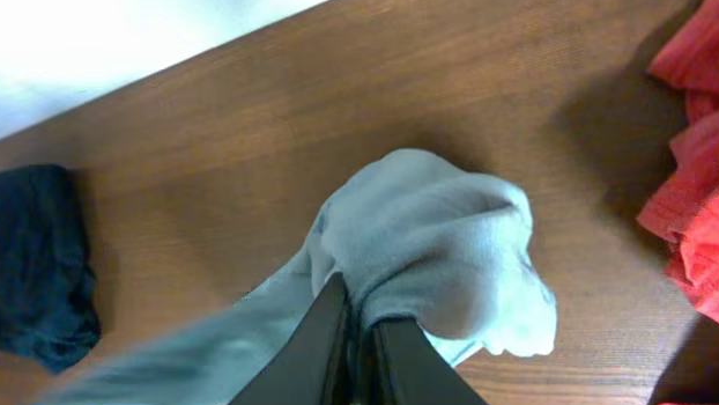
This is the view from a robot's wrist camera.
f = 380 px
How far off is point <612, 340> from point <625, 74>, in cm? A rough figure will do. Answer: 22
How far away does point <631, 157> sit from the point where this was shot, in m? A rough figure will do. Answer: 0.31
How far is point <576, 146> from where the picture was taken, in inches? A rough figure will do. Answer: 13
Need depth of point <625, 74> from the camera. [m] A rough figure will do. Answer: 0.31
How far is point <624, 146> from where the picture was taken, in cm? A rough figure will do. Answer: 31
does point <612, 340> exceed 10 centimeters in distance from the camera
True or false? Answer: true
